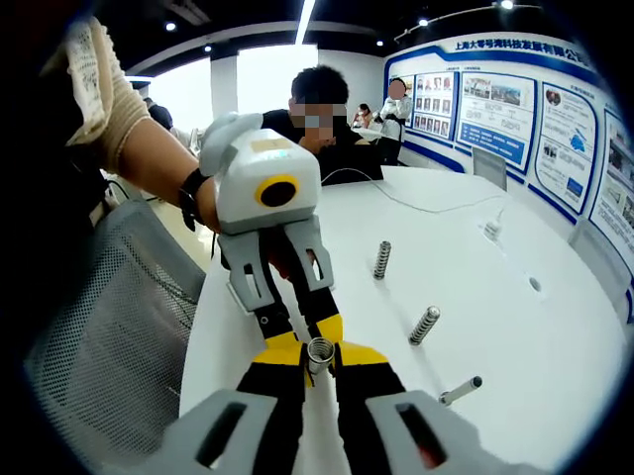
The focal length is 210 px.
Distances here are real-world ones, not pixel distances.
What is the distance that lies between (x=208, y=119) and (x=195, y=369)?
4.640m

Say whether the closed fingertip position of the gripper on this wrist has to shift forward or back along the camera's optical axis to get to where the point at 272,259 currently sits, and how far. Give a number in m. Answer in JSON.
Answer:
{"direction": "forward", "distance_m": 0.071}

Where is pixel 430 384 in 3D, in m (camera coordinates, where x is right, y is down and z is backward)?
(0.112, 0.144, -0.157)

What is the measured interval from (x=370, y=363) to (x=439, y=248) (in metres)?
0.331

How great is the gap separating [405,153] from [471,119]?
69.37 inches

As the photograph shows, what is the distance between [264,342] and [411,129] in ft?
12.993

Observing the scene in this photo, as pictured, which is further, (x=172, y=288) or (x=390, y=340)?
(x=172, y=288)

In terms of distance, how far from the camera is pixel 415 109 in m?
2.774

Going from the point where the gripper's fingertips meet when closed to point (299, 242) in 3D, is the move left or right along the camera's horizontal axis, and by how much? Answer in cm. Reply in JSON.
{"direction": "left", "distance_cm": 2.1}

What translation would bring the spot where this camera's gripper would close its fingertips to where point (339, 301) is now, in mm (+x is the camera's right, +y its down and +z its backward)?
(18, 9, -128)

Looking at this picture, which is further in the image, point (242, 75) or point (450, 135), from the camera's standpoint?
point (242, 75)

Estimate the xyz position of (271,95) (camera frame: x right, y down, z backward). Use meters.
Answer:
(-0.978, -2.958, -3.288)

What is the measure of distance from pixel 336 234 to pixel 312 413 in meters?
0.290

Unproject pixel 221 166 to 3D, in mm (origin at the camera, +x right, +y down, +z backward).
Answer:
(-66, -51, -120)

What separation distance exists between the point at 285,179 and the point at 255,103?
442.6 centimetres

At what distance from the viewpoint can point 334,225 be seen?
1.309 feet

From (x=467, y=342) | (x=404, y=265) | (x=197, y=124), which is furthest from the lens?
(x=197, y=124)

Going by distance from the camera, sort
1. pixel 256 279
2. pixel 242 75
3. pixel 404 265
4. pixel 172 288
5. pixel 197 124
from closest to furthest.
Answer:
pixel 256 279
pixel 172 288
pixel 404 265
pixel 242 75
pixel 197 124

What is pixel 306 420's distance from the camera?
5.39 inches

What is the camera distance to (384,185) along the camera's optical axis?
0.587 m

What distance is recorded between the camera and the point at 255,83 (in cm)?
306.2

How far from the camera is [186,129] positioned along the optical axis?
3.173 metres

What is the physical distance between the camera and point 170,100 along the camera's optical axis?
104.94 inches

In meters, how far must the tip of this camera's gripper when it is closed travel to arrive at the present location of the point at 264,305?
0.049

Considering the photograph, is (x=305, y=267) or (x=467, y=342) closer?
(x=305, y=267)

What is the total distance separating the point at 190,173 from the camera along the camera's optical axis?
19.3 cm

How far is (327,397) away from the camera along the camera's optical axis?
15.7cm
